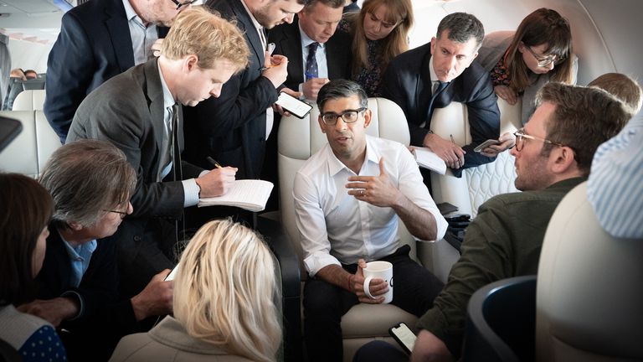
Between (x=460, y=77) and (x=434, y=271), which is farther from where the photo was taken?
(x=460, y=77)

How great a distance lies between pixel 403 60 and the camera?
3.13 m

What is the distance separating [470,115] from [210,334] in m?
2.27

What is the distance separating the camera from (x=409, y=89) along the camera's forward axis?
3125 millimetres

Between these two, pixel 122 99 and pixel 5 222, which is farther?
pixel 122 99

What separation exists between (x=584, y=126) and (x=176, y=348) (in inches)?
47.5

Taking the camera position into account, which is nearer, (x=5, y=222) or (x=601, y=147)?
(x=601, y=147)

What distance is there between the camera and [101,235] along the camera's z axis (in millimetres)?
1862

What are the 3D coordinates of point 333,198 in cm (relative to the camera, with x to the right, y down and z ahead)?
(5, 8, 262)

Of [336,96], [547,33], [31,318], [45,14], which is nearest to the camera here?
[31,318]

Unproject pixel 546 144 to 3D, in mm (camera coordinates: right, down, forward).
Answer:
(634, -103, 1683)

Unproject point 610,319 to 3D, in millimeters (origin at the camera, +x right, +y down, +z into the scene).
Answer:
(502, 240, 1034)

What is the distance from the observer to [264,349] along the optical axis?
1391 millimetres

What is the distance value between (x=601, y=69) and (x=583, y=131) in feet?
7.99

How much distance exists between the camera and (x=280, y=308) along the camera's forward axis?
1699 millimetres

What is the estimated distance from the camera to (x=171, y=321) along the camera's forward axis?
1.39 metres

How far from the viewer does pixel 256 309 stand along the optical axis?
1400 millimetres

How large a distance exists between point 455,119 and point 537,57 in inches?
21.3

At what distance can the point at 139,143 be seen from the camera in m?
2.22

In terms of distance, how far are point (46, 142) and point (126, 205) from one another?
1383 millimetres

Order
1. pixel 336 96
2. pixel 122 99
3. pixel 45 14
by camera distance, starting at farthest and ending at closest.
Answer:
pixel 45 14, pixel 336 96, pixel 122 99

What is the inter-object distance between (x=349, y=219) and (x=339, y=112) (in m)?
0.47

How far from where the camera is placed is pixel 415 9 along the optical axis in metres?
5.91
